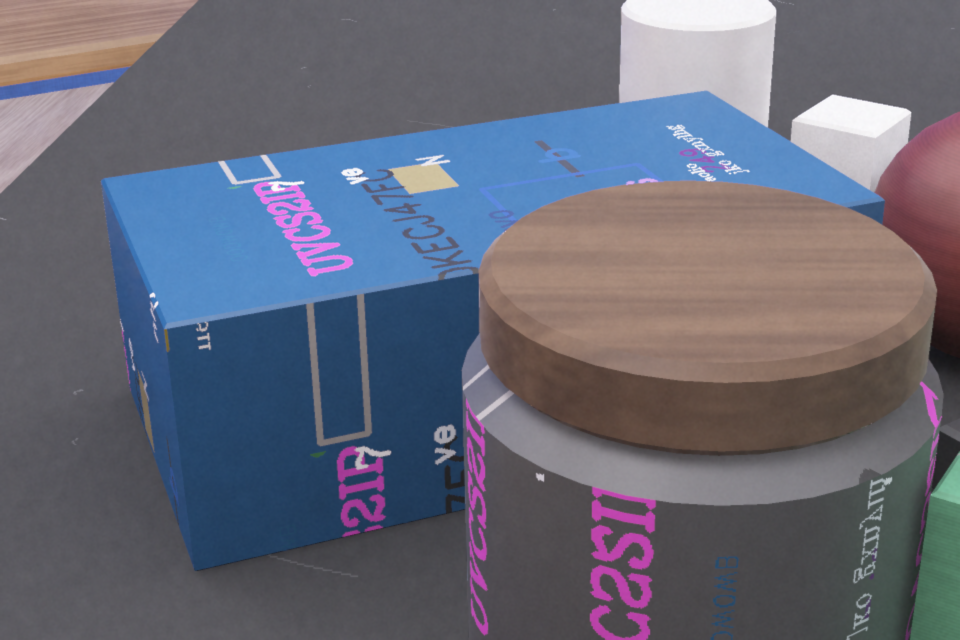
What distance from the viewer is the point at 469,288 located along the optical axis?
320mm

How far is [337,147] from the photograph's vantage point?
15.17 inches

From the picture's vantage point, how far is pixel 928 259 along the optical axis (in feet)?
1.224

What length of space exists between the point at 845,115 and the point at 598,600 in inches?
11.99

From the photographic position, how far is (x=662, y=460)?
216 mm

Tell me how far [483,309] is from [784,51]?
450 mm

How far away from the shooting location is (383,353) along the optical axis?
1.048 feet

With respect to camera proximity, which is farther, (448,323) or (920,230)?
(920,230)

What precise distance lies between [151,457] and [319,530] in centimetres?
5.8

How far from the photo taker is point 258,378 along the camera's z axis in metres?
0.311

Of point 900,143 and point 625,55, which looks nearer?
point 625,55

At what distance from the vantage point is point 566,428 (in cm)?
22.3

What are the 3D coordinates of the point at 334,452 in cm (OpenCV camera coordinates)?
(-3.1, 2.8, 32.6)

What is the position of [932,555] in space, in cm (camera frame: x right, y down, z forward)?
(7.0, 3.6, 23.5)

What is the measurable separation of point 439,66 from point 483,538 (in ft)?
1.381

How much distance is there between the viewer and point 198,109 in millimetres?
596

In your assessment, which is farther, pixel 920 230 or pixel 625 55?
pixel 625 55
